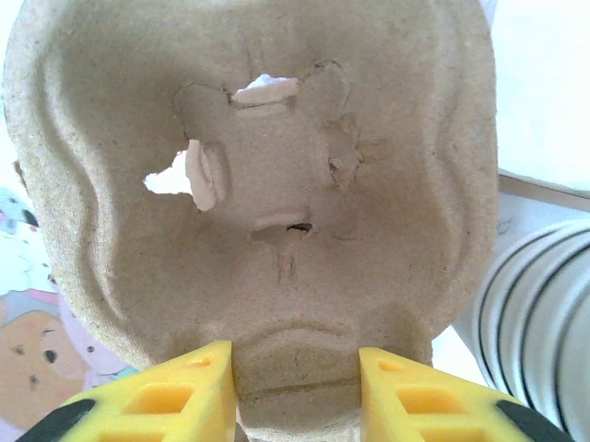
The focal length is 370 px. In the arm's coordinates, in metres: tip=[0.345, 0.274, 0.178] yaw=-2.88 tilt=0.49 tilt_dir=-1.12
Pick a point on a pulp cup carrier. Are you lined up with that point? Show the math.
Pulp cup carrier: at (257, 185)
Going straight down, the gripper lands at: (296, 361)
Error right in the image ~ -0.016 m
Error up in the image ~ 0.049 m
Image right, in the arm's axes = (cos(yaw), sin(yaw)) = (cos(-2.88), sin(-2.88)) = (-0.966, -0.259)
Image up, in the arm's axes = (-sin(yaw), cos(yaw)) = (0.259, -0.966)
Move = error right * image right + error up * image up = -0.016 * (-0.966, -0.259) + 0.049 * (0.259, -0.966) = (0.028, -0.043) m
New position = tip + move = (0.345, 0.274) + (0.028, -0.043) = (0.373, 0.231) m
Distance to move = sqrt(0.028**2 + (-0.043)**2) = 0.051 m
Lined up (within 0.02 m)? 0.051 >= 0.02, so no
